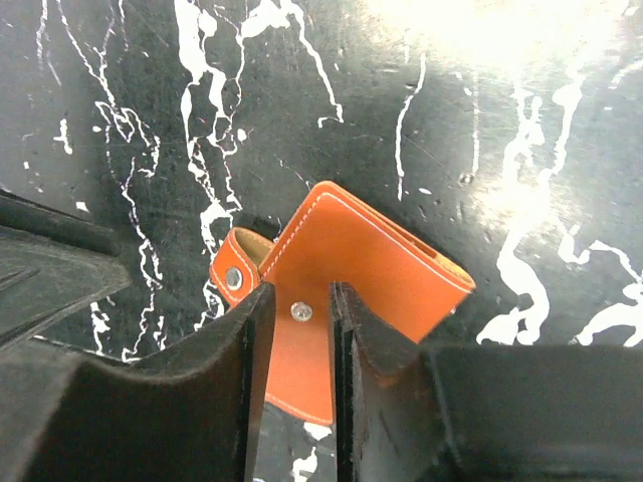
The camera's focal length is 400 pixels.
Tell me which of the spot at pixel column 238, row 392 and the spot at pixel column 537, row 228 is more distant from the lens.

That would be the spot at pixel column 537, row 228.

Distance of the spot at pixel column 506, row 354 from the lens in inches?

Roughly 1.3 inches.

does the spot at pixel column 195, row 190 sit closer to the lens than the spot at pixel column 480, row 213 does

no

